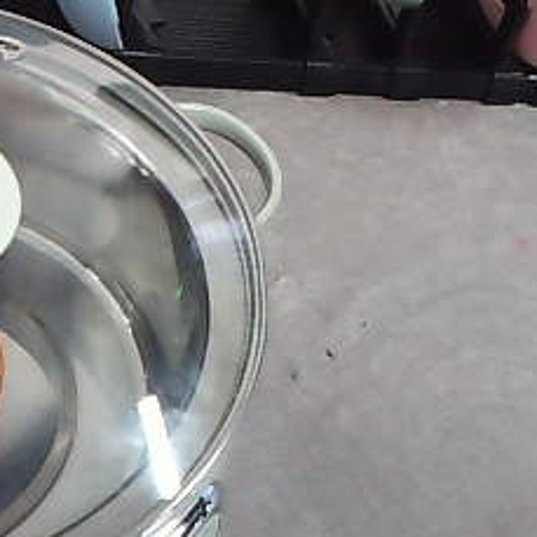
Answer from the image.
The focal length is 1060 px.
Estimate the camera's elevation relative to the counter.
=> About 43 centimeters.
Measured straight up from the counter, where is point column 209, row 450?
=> About 13 centimeters.
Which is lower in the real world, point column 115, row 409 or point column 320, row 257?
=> Point column 320, row 257.
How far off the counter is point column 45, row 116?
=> About 12 centimeters.
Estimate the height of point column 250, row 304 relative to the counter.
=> About 13 centimeters.
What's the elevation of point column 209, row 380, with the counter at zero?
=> About 13 centimeters.
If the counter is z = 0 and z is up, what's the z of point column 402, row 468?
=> About 0 centimeters.
